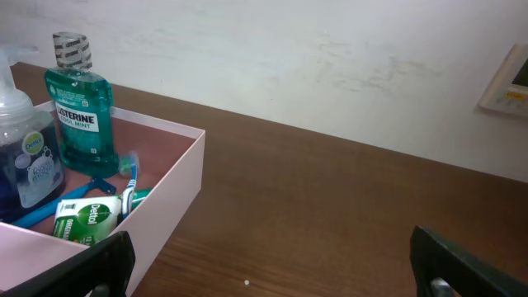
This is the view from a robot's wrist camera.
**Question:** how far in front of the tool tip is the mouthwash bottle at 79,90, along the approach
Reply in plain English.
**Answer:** The mouthwash bottle at 79,90 lies ahead of the gripper tips, along the gripper axis, by 21.7 centimetres.

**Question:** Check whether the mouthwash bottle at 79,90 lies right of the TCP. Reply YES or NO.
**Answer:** NO.

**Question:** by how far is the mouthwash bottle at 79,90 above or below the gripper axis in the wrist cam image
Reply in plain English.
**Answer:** Viewed through the wrist-mounted camera, the mouthwash bottle at 79,90 is displaced vertically from the gripper's boresight by 0.8 centimetres up.

